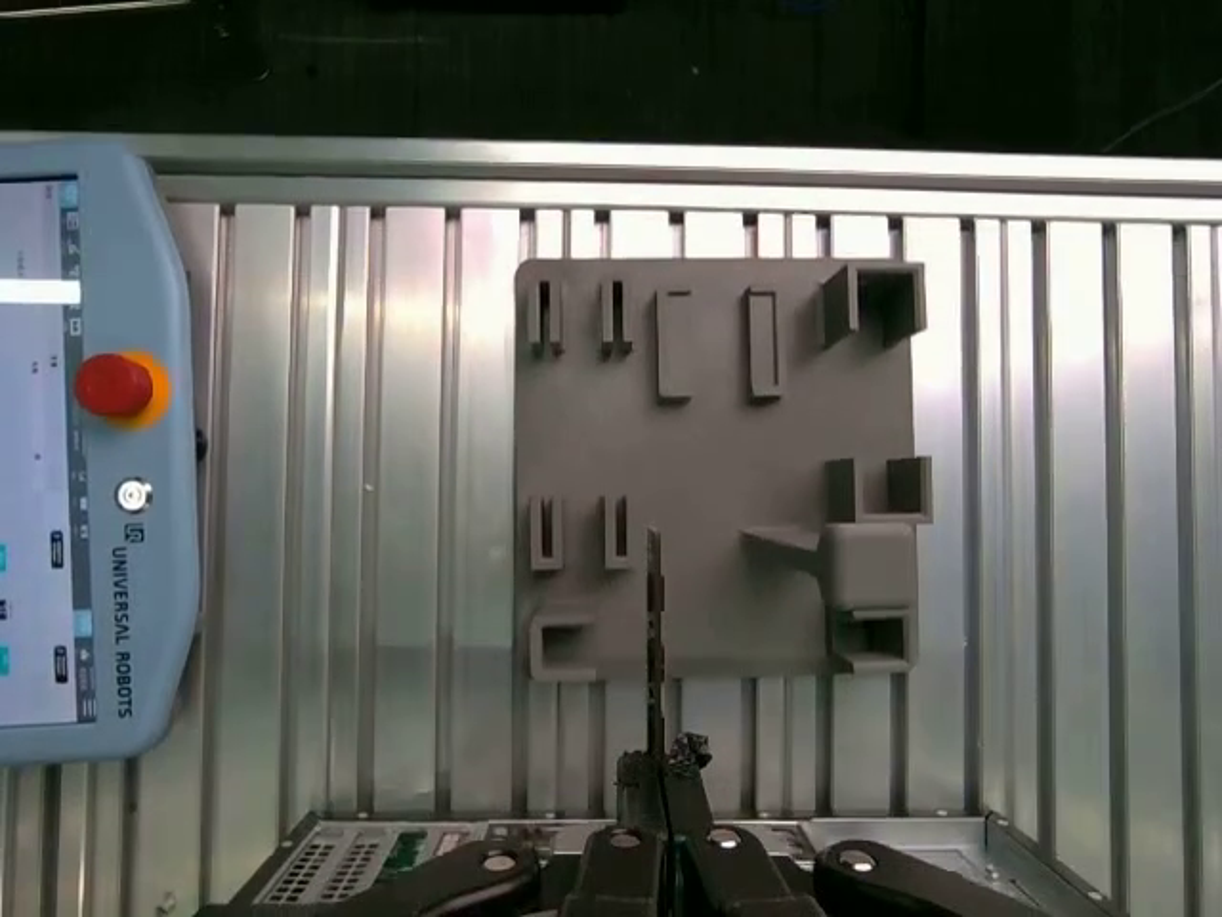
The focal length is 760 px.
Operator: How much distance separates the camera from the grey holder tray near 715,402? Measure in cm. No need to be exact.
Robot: 39
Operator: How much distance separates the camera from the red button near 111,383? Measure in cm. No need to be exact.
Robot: 33
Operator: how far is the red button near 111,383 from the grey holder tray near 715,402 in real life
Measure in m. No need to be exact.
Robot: 0.28
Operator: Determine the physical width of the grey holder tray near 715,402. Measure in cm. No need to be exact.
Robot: 20
